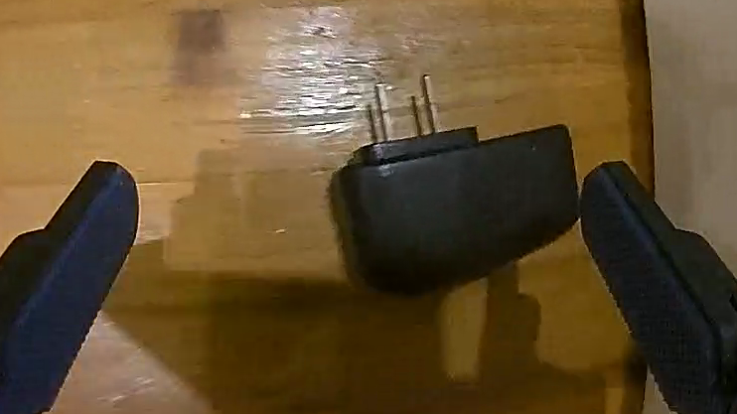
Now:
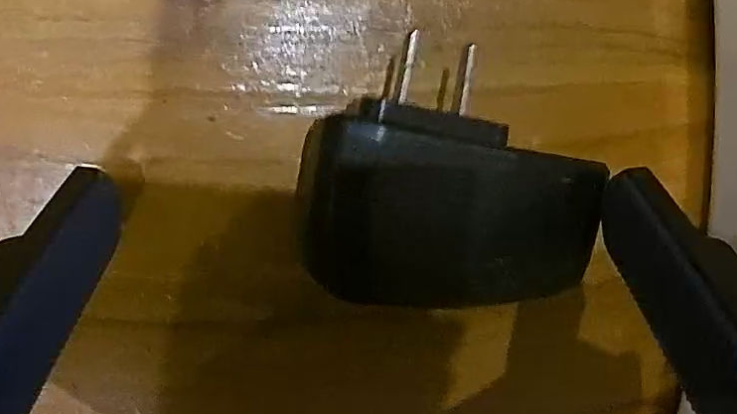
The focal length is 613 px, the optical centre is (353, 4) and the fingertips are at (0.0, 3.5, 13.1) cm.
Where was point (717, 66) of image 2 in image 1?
[651, 67]
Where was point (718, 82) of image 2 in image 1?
[652, 81]
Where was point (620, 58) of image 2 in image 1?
[562, 69]
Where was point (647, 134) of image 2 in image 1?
[593, 129]
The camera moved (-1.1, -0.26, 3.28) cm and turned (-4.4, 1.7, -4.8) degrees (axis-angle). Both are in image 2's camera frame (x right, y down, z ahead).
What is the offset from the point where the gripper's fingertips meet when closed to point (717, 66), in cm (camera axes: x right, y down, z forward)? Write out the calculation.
In image 1: (651, 67)
Lens distortion: too large to triangulate
Depth ≈ 13.9 cm
Right of the camera ≈ 9.5 cm
Down from the camera ≈ 1.6 cm
From the fingertips = (right, down, depth) - fingertips = (9.5, 1.6, 13.9) - (0.0, 3.5, 13.1) = (9.5, -1.9, 0.8) cm
Is that point where the fingertips would close? no
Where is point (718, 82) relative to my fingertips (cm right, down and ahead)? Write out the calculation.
In image 1: (652, 81)
Lens distortion: too large to triangulate
Depth ≈ 13.7 cm
Right of the camera ≈ 9.4 cm
Down from the camera ≈ 2.0 cm
From the fingertips = (right, down, depth) - fingertips = (9.4, 2.0, 13.7) - (0.0, 3.5, 13.1) = (9.4, -1.5, 0.6) cm
Is that point where the fingertips would close? no
